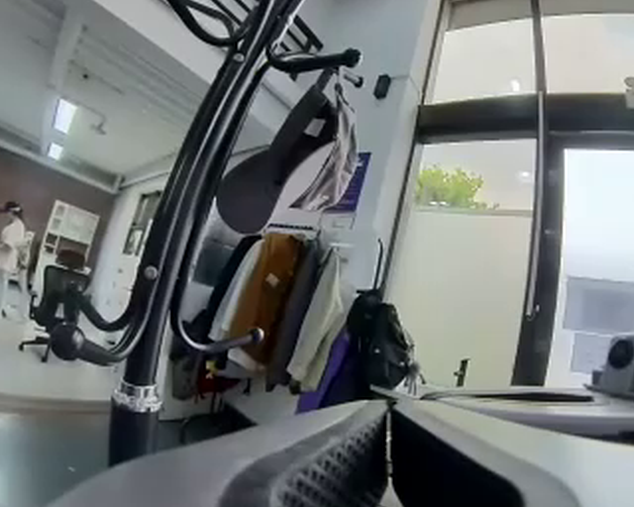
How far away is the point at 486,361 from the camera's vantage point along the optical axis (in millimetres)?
1401

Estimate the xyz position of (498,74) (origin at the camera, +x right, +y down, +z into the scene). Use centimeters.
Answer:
(134.7, -143.4, 182.6)

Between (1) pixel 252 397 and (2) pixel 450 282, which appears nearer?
(2) pixel 450 282

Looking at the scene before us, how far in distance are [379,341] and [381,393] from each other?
0.243 meters

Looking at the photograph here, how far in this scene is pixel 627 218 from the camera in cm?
107.7

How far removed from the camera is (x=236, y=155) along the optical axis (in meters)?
3.152

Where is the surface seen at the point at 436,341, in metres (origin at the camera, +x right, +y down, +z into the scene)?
(0.692, 0.530, 1.617)

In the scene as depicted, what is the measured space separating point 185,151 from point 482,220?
1.765m

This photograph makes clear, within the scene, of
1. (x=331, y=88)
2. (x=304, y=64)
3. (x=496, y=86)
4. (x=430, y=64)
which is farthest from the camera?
(x=430, y=64)

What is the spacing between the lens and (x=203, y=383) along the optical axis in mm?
1817

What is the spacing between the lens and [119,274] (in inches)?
148.23

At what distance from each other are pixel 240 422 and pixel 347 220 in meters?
1.653

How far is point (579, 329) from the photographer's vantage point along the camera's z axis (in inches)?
44.55

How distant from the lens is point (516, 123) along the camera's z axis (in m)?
1.575

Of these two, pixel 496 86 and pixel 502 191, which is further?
pixel 496 86

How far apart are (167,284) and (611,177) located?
6.839 feet

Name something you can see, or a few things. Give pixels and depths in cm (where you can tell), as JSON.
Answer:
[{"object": "cap", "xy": [286, 167]}, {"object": "coat rack", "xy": [199, 197], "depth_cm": 30.5}]

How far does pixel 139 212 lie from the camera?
573.9cm
